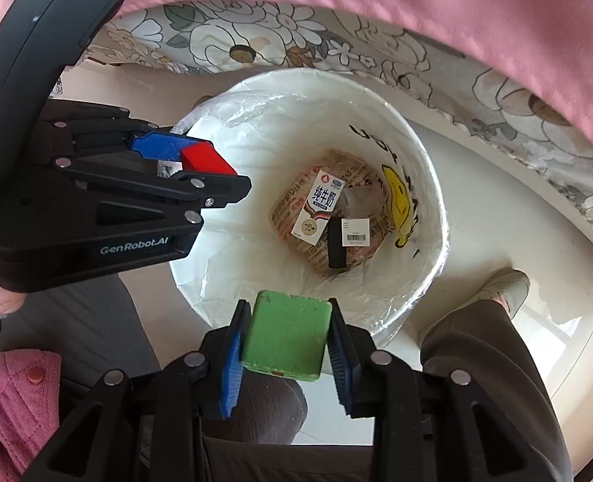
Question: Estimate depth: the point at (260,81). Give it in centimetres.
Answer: 21 cm.

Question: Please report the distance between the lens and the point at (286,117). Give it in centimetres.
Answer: Close to 26 cm.

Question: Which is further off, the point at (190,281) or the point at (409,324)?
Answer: The more distant is the point at (409,324).

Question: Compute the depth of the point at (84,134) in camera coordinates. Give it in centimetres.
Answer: It's about 10 cm away.

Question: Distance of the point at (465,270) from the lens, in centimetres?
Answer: Depth: 42 cm.

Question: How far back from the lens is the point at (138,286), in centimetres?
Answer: Depth: 71 cm.

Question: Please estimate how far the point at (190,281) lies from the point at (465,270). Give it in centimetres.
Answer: Just about 45 cm.

